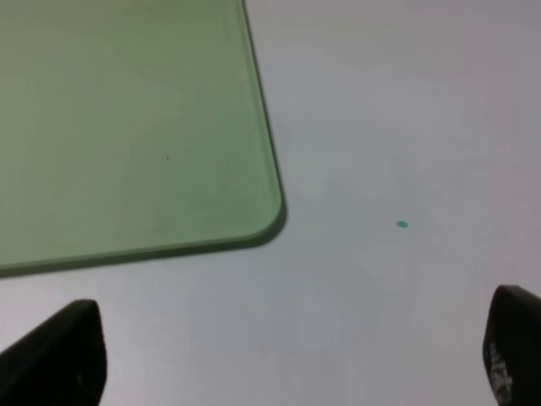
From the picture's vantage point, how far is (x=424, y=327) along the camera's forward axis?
36.1 centimetres

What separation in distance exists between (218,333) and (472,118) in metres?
0.292

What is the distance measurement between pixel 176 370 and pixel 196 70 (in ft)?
0.863

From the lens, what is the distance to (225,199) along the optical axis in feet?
1.315

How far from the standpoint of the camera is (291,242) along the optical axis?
389 mm

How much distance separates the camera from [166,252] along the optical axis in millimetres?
379

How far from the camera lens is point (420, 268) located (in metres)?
0.383

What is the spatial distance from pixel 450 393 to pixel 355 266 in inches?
4.08

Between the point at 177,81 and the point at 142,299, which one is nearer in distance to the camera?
the point at 142,299

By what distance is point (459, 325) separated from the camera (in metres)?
0.363

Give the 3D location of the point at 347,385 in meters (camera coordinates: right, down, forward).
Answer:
(0.050, 0.121, 0.338)

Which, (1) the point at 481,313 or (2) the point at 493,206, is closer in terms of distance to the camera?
(1) the point at 481,313

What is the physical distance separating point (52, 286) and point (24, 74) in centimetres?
20.5

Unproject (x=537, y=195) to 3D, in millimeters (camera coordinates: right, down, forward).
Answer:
(218, -3, 422)

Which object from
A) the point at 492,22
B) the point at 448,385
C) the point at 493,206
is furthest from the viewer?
the point at 492,22

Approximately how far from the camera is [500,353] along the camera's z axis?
0.104m

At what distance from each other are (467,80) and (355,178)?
0.527 feet

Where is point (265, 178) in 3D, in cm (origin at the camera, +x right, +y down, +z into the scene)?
(-0.3, -1.7, 41.3)

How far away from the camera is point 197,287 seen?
36.7 cm

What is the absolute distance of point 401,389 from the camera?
1.110 feet

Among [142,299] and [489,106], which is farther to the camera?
[489,106]

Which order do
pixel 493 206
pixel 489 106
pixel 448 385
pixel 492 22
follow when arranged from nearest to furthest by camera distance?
1. pixel 448 385
2. pixel 493 206
3. pixel 489 106
4. pixel 492 22

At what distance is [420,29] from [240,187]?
0.857 feet
